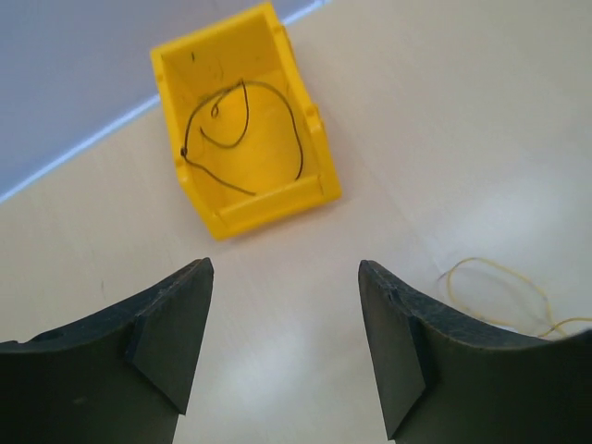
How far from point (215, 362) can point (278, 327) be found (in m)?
0.064

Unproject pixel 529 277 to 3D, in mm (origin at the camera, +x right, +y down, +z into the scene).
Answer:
(189, 41, 293)

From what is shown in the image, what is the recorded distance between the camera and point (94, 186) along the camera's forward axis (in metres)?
0.394

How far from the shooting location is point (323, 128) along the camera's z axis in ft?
0.907

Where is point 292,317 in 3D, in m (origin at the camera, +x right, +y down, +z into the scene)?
(-0.005, 0.080, 0.319)

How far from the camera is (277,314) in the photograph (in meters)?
0.322

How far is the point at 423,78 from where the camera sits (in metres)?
0.356

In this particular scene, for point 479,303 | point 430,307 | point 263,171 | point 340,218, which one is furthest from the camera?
point 263,171

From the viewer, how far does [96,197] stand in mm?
389

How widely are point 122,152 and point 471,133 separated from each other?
36.1cm

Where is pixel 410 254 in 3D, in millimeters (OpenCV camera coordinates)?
(97, 24, 315)

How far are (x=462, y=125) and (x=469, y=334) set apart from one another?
1.027 feet

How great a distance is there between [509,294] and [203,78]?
0.343 meters

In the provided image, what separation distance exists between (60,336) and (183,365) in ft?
0.170

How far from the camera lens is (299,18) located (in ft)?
1.323

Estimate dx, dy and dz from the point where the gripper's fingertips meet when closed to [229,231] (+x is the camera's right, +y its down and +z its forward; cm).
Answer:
(-5.4, -1.2, 16.7)

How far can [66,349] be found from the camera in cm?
6.1

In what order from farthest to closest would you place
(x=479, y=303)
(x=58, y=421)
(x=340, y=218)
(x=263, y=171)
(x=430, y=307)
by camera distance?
(x=263, y=171)
(x=340, y=218)
(x=479, y=303)
(x=430, y=307)
(x=58, y=421)

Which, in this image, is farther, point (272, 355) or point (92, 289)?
point (92, 289)

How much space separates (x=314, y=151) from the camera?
11.44 inches

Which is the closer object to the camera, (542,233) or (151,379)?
(151,379)

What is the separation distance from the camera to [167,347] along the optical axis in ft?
0.343

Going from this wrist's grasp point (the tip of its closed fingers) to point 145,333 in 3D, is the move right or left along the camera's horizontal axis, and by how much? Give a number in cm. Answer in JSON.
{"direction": "left", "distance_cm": 3.2}

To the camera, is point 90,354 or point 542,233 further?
point 542,233

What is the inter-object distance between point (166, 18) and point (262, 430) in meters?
0.381

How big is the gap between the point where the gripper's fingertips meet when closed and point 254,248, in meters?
0.196

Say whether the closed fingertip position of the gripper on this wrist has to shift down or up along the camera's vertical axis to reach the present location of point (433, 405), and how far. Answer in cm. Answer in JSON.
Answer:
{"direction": "down", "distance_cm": 2.0}
